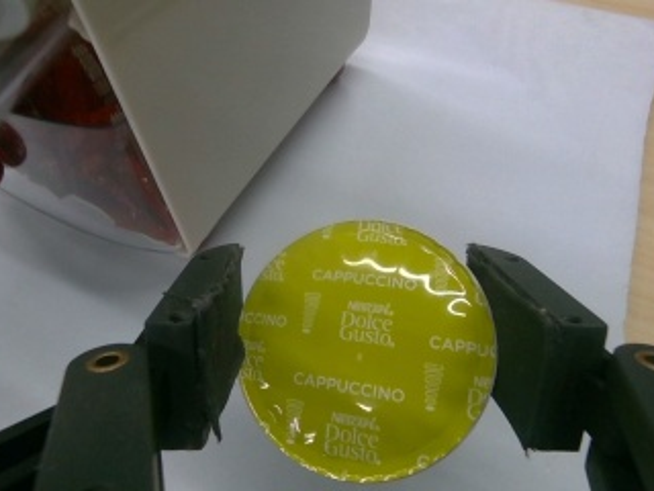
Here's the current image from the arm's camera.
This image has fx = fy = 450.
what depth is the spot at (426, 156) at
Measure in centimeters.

21.4 centimeters

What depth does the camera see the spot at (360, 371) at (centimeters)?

8.4 centimeters

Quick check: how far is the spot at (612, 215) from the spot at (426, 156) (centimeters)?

8.5 centimeters

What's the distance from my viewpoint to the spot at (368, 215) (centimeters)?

19.5 centimeters

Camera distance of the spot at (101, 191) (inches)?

5.6 inches

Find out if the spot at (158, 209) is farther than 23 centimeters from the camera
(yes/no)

no

